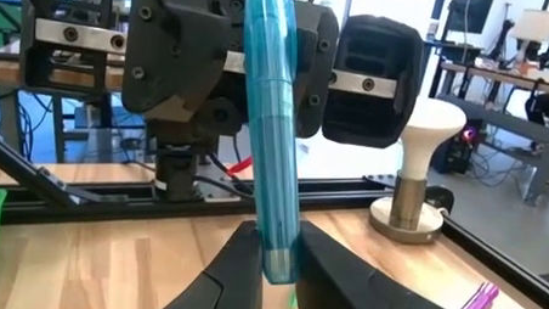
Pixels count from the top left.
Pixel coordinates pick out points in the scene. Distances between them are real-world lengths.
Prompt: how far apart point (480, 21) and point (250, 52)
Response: approximately 420.8 cm

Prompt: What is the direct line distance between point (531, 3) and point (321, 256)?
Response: approximately 439.9 cm

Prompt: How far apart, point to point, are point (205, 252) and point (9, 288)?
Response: approximately 19.7 cm

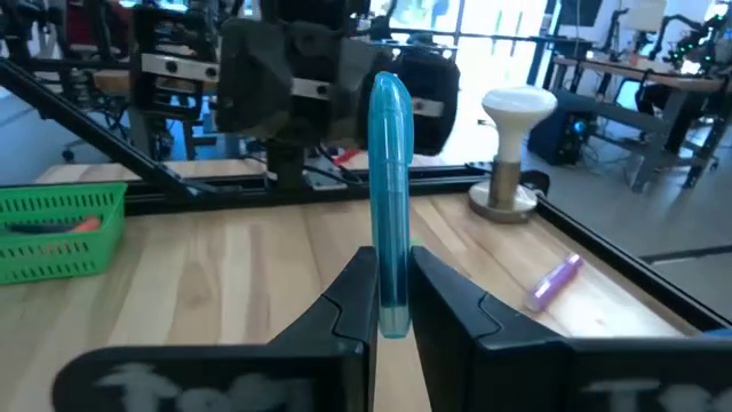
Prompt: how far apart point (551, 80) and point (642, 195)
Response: approximately 144.6 cm

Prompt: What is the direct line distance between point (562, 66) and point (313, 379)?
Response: approximately 406.0 cm

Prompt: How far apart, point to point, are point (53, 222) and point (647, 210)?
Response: approximately 307.2 cm

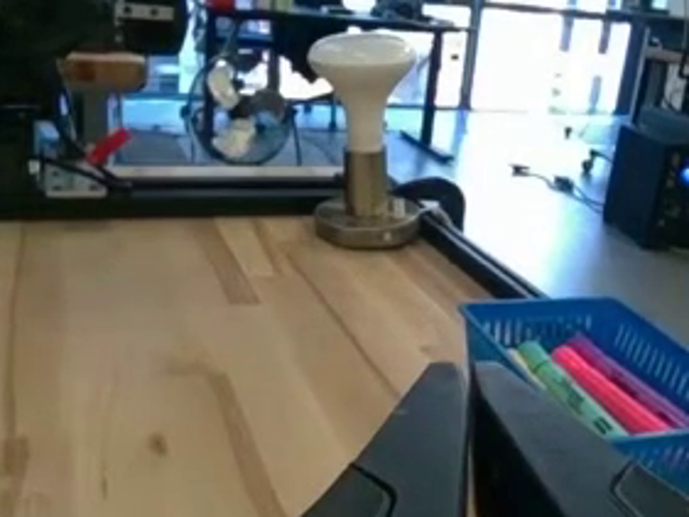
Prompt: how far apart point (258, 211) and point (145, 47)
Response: approximately 22.6 cm

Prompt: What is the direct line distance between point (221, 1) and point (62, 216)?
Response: approximately 328.6 cm

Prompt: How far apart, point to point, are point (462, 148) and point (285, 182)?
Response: approximately 395.2 cm

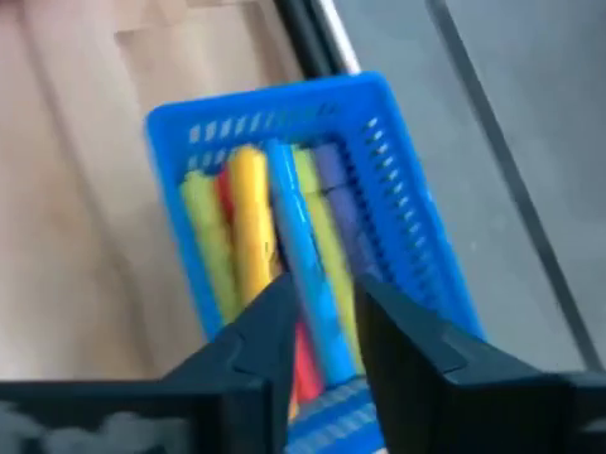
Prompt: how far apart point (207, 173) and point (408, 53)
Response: approximately 136.4 cm

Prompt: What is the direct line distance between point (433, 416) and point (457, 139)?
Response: approximately 143.6 cm

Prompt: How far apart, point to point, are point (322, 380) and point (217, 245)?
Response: approximately 8.0 cm

